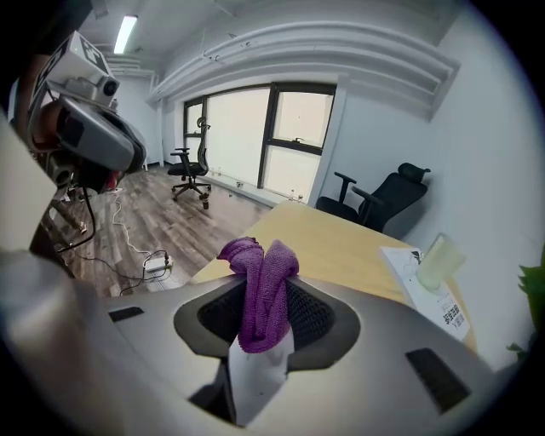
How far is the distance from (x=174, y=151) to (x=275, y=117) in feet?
9.504

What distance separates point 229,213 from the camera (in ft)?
5.412

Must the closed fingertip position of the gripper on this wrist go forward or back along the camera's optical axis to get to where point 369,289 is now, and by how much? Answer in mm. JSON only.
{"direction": "forward", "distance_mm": 51}

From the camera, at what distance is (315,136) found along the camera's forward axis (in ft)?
5.110

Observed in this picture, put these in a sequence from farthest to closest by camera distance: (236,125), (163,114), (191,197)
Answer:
1. (163,114)
2. (236,125)
3. (191,197)

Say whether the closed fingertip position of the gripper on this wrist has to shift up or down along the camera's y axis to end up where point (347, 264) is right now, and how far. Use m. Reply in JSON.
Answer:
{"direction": "down", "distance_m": 0.039}

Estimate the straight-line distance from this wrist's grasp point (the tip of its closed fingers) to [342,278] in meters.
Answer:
0.154

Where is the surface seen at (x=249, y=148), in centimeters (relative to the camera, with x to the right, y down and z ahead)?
(-31.9, -112.3, 208.1)

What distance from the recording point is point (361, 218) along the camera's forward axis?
0.777 metres

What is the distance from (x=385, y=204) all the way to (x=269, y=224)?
1.169 meters

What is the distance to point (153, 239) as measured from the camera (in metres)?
1.033

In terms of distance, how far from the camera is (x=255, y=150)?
2.045m

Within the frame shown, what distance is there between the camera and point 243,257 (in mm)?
99

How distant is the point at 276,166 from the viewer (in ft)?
6.664

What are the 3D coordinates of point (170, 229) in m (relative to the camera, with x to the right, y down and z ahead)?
(-1.060, 0.174, 1.201)

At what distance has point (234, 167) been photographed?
7.838 feet

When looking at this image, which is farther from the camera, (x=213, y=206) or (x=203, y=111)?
(x=203, y=111)

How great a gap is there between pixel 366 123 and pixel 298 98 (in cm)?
99.7

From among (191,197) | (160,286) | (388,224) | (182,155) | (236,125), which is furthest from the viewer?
(236,125)

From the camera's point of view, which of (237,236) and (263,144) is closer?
(237,236)

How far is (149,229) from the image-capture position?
112.5 cm

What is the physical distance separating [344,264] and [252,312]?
195 millimetres

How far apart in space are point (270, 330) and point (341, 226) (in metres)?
0.309

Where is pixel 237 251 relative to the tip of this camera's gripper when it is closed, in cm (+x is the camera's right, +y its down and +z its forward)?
(-2.0, -2.0, 0.1)

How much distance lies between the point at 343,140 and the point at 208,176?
2.402 m

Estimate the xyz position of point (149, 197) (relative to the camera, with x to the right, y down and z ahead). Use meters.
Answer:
(-1.912, -0.250, 1.631)

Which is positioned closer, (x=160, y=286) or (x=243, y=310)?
(x=243, y=310)
